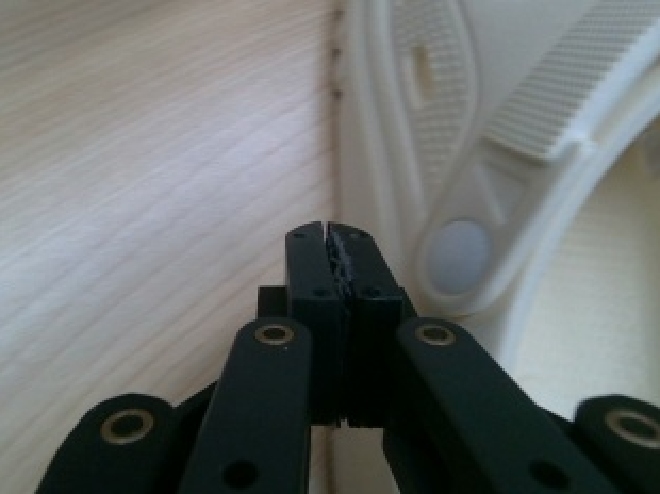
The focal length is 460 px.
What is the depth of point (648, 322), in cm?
17.8
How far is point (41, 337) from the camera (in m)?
0.119
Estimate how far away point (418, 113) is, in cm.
11.6
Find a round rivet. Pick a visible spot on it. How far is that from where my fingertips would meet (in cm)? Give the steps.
Where the fingertips would meet: pixel (320, 282), depth ≈ 11.2 cm
Round rivet: pixel (458, 256), depth ≈ 9.5 cm
Forward = object depth - fingertip depth = 9.5 - 11.2 = -1.7 cm
Right of the fingertips ≈ 2.7 cm
Down from the fingertips ≈ -0.6 cm
Distance = √(forward² + right² + down²) = √((-1.7)² + 2.7² + (-0.6)²) = 3.2 cm
